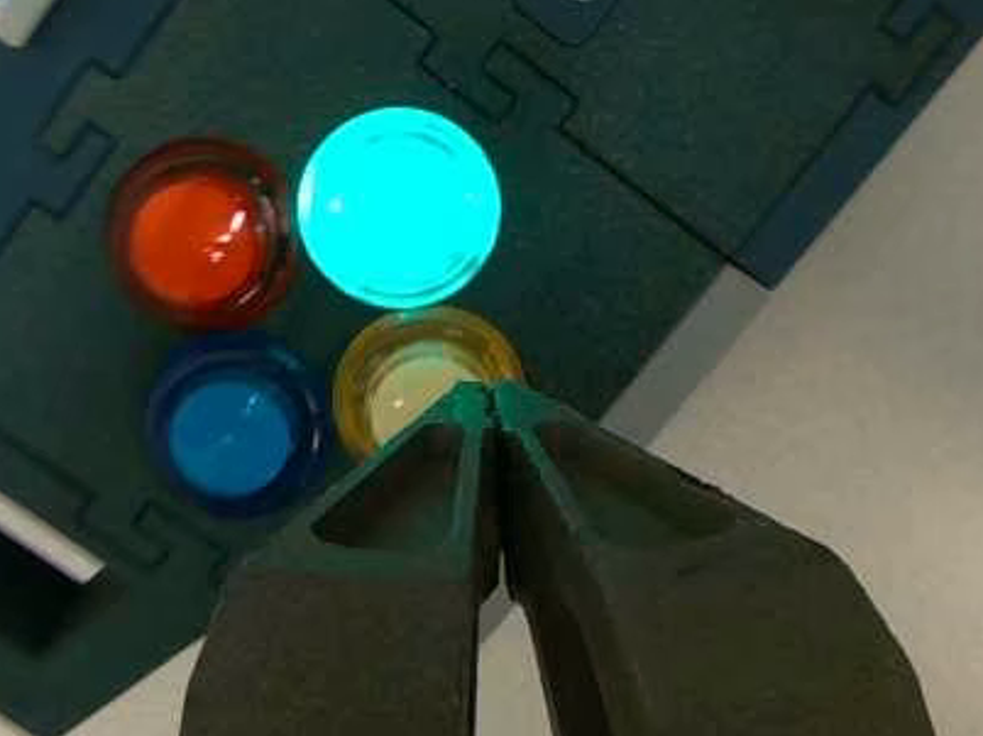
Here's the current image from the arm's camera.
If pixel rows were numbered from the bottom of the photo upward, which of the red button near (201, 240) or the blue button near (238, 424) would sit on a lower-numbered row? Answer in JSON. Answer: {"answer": "the blue button"}
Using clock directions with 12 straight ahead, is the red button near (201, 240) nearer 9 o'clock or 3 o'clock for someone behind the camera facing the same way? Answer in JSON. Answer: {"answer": "9 o'clock"}
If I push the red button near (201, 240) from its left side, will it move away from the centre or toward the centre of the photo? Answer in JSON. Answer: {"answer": "toward the centre"}
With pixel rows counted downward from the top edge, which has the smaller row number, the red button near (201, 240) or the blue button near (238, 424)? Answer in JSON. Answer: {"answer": "the red button"}
